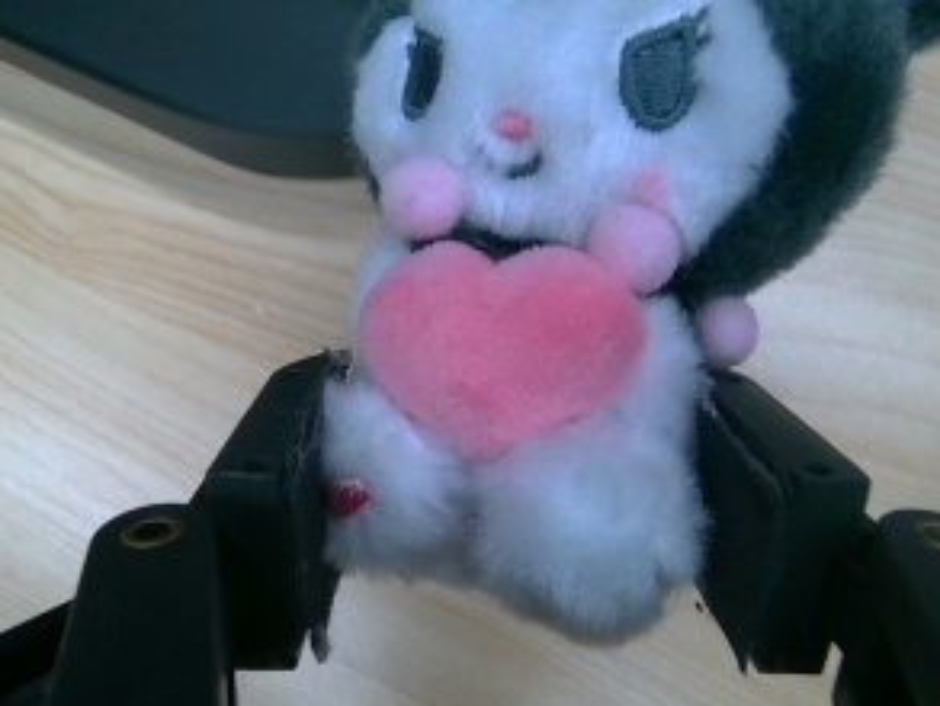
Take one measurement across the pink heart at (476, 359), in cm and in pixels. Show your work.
Actual size ≈ 2.6 cm
Edge pixels: (417, 419), (583, 254)
Apparent size = √((583 − 417)² + (419 − 254)²) = 234 px
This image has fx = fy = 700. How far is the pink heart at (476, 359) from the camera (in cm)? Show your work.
Distance from the camera = focal length × actual size / apparent size = 700 × 2.6 / 234 = 7.8 cm
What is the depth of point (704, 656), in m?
0.182
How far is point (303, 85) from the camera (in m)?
0.191
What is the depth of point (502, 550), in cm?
7.6
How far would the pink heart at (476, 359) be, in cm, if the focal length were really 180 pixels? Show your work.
Distance from the camera = focal length × actual size / apparent size = 180 × 2.6 / 234 = 2.0 cm
